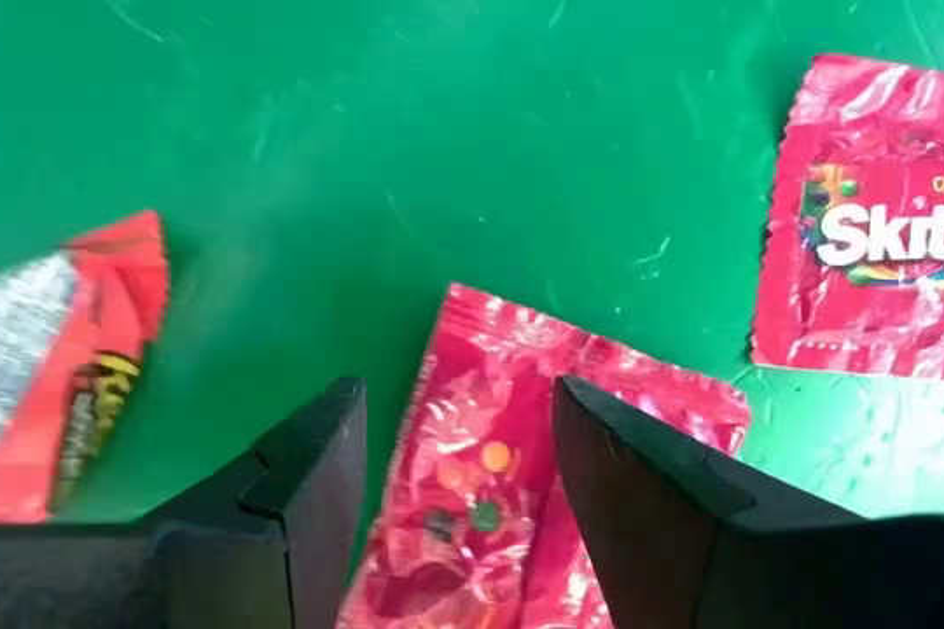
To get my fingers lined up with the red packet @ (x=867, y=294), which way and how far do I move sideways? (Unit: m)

right 0.099 m

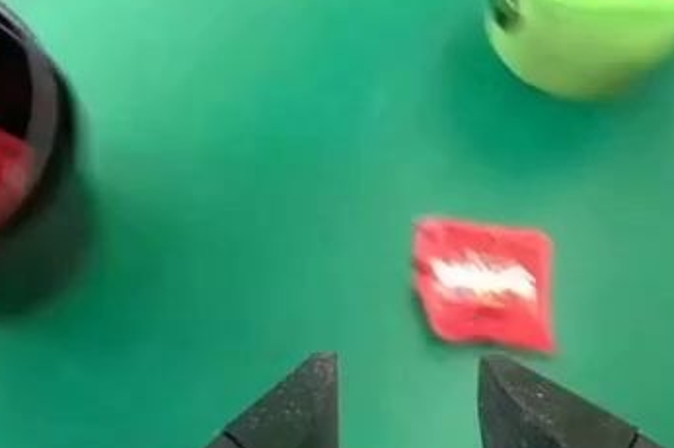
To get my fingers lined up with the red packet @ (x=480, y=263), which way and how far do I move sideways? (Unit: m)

right 0.061 m

